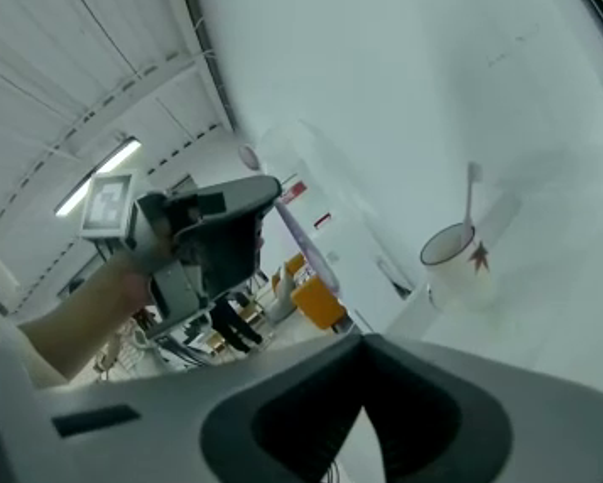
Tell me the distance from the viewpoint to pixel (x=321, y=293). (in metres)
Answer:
Pixel (x=321, y=293) sits about 1.887 metres away.
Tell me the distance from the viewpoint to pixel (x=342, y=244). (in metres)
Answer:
Pixel (x=342, y=244) sits about 1.291 metres away.
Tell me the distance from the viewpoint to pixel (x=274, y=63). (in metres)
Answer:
Pixel (x=274, y=63) sits about 1.060 metres away.
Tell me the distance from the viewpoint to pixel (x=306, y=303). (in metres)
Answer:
Pixel (x=306, y=303) sits about 1.911 metres away.
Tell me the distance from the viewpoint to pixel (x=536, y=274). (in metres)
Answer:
Pixel (x=536, y=274) sits about 0.232 metres away.
